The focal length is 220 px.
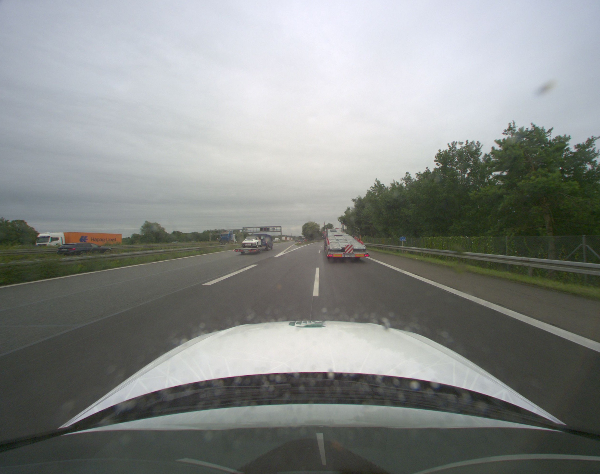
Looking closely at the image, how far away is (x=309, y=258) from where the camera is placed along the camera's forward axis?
18.1m

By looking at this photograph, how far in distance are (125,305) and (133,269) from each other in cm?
826

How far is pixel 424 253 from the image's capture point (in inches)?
625

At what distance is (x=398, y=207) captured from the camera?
30.6m

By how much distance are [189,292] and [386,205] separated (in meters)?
28.6

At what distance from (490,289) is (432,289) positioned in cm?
157

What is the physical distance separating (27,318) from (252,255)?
1674 cm

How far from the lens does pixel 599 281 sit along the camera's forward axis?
290 inches

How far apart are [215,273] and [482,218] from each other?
73.2ft

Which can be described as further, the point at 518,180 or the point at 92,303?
the point at 518,180

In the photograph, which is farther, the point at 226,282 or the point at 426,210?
the point at 426,210

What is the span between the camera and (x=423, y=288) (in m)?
6.78

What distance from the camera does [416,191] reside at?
75.5 feet

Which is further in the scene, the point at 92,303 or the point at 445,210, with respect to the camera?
the point at 445,210

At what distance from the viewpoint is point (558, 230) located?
47.7ft

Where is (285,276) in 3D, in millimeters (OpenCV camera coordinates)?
(-750, 1650, 9224)

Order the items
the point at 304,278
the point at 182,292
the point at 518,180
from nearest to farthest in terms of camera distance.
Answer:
the point at 182,292 → the point at 304,278 → the point at 518,180

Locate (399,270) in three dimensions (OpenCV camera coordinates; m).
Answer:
(4.43, 1.62, 10.47)

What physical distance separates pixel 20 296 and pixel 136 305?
4.13 metres

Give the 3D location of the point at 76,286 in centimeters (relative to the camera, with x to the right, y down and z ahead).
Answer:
(-793, 173, 781)

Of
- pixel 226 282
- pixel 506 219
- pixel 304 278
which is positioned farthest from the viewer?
pixel 506 219

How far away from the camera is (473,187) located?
57.2 feet

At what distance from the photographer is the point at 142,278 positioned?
363 inches
